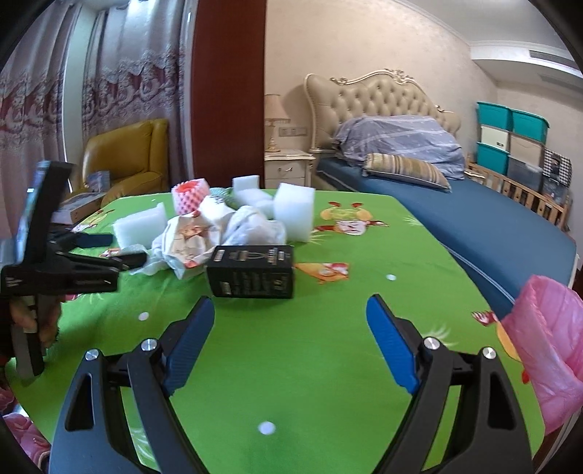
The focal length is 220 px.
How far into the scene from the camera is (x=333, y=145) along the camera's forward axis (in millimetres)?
1787

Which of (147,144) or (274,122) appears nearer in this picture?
(147,144)

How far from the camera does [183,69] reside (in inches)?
47.36

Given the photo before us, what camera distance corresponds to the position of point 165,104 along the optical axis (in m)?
1.347

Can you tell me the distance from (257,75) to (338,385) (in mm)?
860

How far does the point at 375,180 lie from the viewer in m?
1.191

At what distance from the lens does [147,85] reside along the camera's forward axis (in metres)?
1.237

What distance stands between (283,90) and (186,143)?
95.8cm

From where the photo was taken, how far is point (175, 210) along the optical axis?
323 mm

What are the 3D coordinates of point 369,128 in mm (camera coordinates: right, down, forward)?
(583, -838, 1457)

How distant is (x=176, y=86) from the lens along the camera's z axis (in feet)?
4.241

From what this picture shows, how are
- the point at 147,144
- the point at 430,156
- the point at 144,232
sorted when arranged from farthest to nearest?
the point at 430,156, the point at 147,144, the point at 144,232

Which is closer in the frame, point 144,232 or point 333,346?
point 333,346

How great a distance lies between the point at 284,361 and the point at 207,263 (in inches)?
4.43

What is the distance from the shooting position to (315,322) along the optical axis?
0.193 meters

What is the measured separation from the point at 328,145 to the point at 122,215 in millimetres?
1783

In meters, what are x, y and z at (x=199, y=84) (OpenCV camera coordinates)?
(-0.320, -0.547, 0.598)

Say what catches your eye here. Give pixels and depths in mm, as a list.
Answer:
- box (251,272): 202 mm
